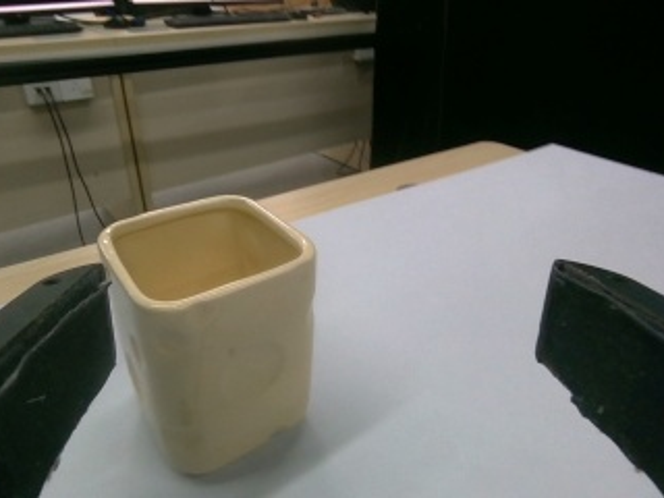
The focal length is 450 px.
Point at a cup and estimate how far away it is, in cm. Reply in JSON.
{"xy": [210, 264], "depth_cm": 25.5}
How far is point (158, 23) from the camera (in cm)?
150.8
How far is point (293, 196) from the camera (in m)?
0.552
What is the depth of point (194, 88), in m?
1.457
